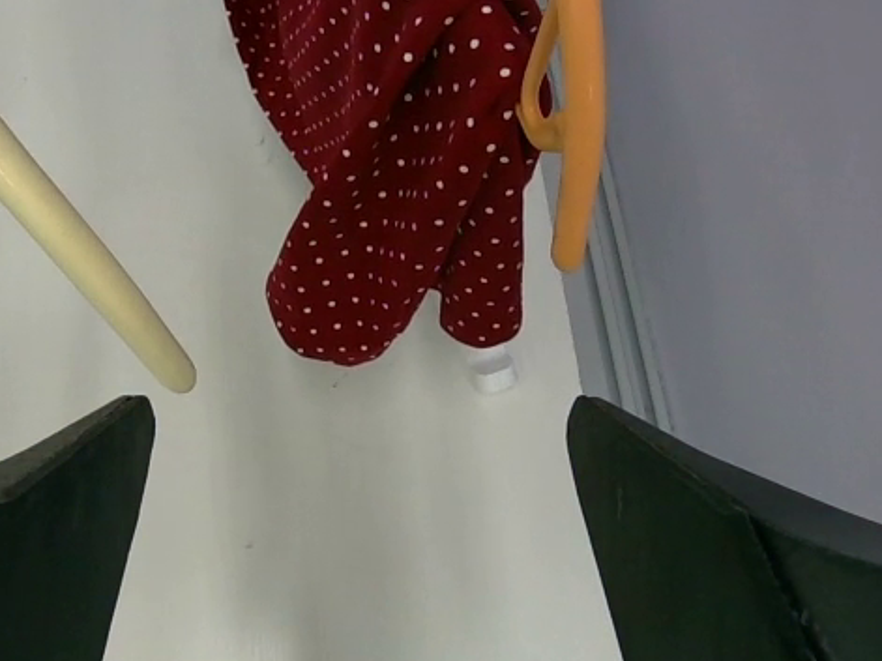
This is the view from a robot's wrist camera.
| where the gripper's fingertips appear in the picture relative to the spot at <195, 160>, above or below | Below. |
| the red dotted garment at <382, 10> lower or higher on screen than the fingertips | Higher. |
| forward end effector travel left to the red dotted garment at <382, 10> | 17.7 centimeters. |
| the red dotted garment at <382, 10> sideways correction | 0.8 centimeters to the right. |
